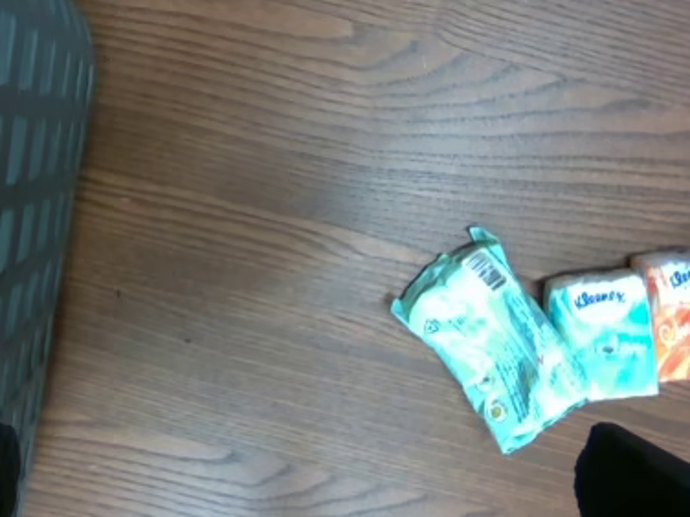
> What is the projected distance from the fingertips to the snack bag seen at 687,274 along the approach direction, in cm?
Along the tool axis, the snack bag seen at 687,274 sits beyond the tool tip by 23.5 cm.
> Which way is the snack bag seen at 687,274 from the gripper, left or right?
To line up with the snack bag seen at 687,274, the gripper must shift right.
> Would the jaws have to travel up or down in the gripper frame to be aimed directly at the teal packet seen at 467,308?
For pointing at the teal packet seen at 467,308, the required vertical shift in the tool frame is down.
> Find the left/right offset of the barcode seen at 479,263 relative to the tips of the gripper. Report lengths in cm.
The side offset from the fingertips to the barcode seen at 479,263 works out to 11.2 cm to the right.
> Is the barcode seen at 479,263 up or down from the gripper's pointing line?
In gripper coordinates, pointing straight at the barcode seen at 479,263 requires the gripper to move down.
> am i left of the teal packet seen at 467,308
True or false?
true
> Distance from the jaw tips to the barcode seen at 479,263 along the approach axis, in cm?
The approach depth from the fingertips to the barcode seen at 479,263 is about 24.3 cm.
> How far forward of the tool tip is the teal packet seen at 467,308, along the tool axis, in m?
The teal packet seen at 467,308 lies ahead of the gripper tips, along the gripper axis, by 0.232 m.
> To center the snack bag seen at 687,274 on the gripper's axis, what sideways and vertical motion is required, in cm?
To center the snack bag seen at 687,274 on the tool axis, the gripper moves 23.4 cm to the right and 10.1 cm down.
